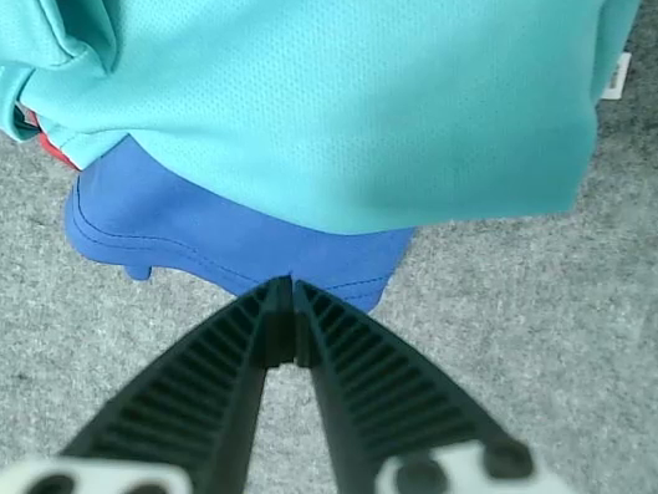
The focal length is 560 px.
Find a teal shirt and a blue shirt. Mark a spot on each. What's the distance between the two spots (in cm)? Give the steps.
Teal shirt: at (340, 59), depth ≈ 14.0 cm
Blue shirt: at (178, 223), depth ≈ 19.7 cm
Gap in the image plane ≈ 7.1 cm
Depth gap = 19.7 - 14.0 = 5.7 cm
Straight-line distance = √(gap in the image plane² + depth gap²) = √(7.1² + 5.7²) = 9.1 cm
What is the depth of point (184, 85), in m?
0.153
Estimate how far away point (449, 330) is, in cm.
23.6
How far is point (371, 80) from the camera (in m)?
0.141
